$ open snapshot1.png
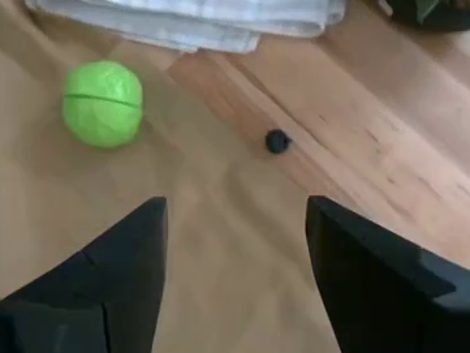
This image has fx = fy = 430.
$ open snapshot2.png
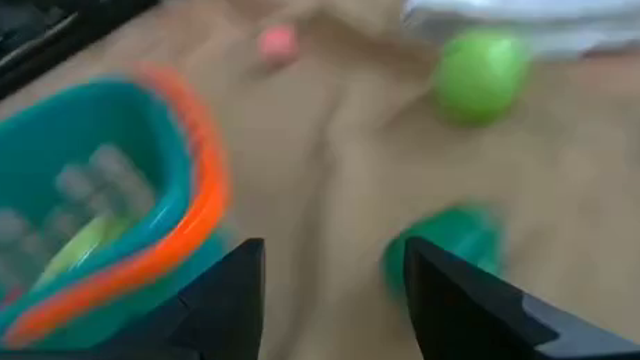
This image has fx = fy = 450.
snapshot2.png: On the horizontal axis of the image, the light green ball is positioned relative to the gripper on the right.
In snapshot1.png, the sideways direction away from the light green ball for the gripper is right.
